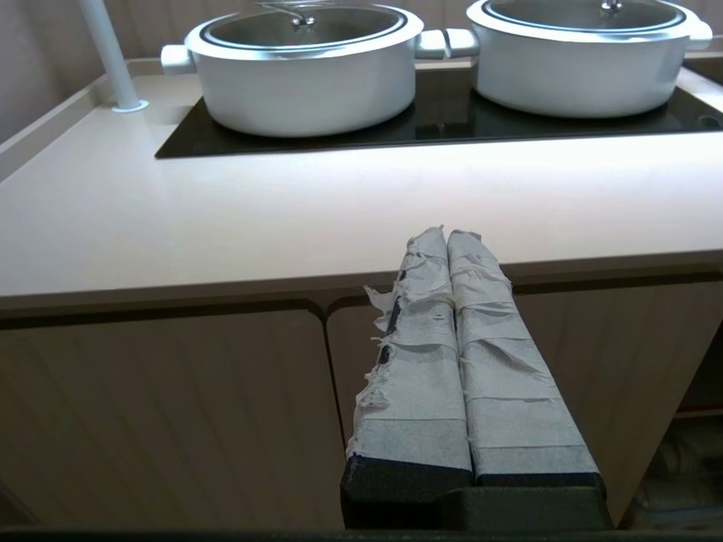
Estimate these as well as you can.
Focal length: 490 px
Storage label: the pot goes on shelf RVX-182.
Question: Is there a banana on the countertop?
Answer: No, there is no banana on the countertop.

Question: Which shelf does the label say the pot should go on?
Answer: Shelf RVX-182

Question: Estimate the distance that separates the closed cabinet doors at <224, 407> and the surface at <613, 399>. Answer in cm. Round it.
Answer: Best guess: 42 cm.

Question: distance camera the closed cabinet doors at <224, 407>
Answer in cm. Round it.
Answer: The closed cabinet doors at <224, 407> sit about 51 cm away.

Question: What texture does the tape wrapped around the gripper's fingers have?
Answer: The tape is wrinkled, with torn and frayed edges.

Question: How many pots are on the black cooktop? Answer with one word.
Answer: Two

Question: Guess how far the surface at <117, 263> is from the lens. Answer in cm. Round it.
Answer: 45 cm.

